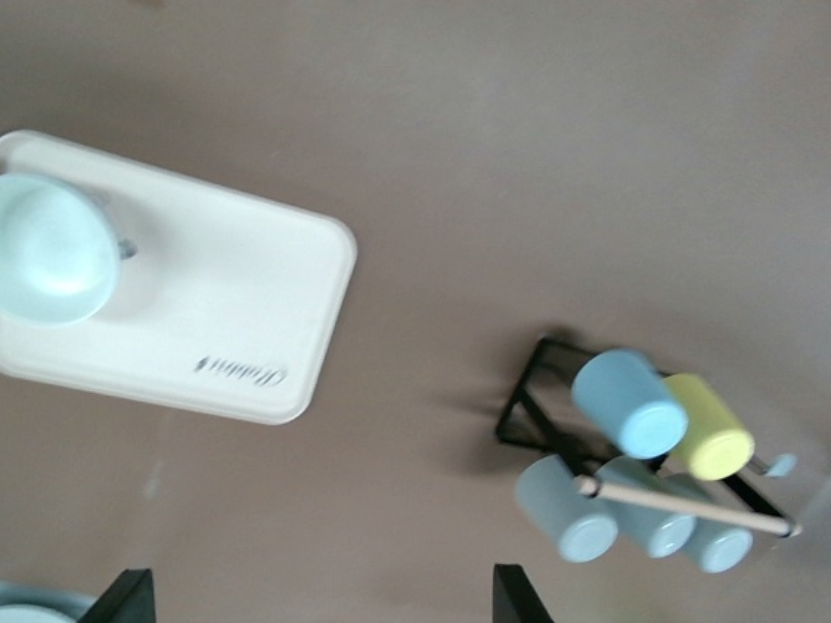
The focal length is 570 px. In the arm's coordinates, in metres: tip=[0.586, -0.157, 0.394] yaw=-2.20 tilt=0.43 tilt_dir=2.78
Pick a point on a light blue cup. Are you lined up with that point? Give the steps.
Light blue cup: at (619, 390)
Spot straight below the gripper: (294, 217)
Gap right in the image ≈ 0.266 m
Gap up in the image ≈ -0.131 m
Image right, in the arm's axes = (cos(yaw), sin(yaw)) = (cos(-2.20), sin(-2.20)) = (-0.589, -0.808)
Image up, in the arm's axes = (-sin(yaw), cos(yaw)) = (0.808, -0.589)
Move = gap right × image right + gap up × image up = 0.266 × (-0.589, -0.808) + (-0.131) × (0.808, -0.589) = (-0.263, -0.138) m
Goal = tip + move = (0.586, -0.157) + (-0.263, -0.138) = (0.323, -0.295) m
Length of the move = √((-0.263)² + (-0.138)²) = 0.297 m
Lined up (within 0.02 m)? 0.297 ≥ 0.02, so no
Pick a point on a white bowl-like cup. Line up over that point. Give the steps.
White bowl-like cup: at (31, 247)
Spot straight below the gripper: (294, 217)
Gap right in the image ≈ -0.220 m
Gap up in the image ≈ -0.008 m
Image right, in the arm's axes = (cos(yaw), sin(yaw)) = (cos(-2.20), sin(-2.20)) = (-0.589, -0.808)
Image up, in the arm's axes = (-sin(yaw), cos(yaw)) = (0.808, -0.589)
Move = gap right × image right + gap up × image up = -0.220 × (-0.589, -0.808) + (-0.008) × (0.808, -0.589) = (0.123, 0.182) m
Goal = tip + move = (0.586, -0.157) + (0.123, 0.182) = (0.709, 0.025) m
Length of the move = √(0.123² + 0.182²) = 0.220 m
Lined up to begin with (within 0.02 m)? 0.220 ≥ 0.02, so no
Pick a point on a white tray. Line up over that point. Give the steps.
White tray: at (216, 325)
Spot straight below the gripper: (294, 217)
Gap right in the image ≈ -0.082 m
Gap up in the image ≈ -0.098 m
Image right, in the arm's axes = (cos(yaw), sin(yaw)) = (cos(-2.20), sin(-2.20)) = (-0.589, -0.808)
Image up, in the arm's axes = (-sin(yaw), cos(yaw)) = (0.808, -0.589)
Move = gap right × image right + gap up × image up = -0.082 × (-0.589, -0.808) + (-0.098) × (0.808, -0.589) = (-0.031, 0.124) m
Goal = tip + move = (0.586, -0.157) + (-0.031, 0.124) = (0.555, -0.033) m
Length of the move = √((-0.031)² + 0.124²) = 0.128 m
Lined up to begin with (within 0.02 m)? 0.128 ≥ 0.02, so no
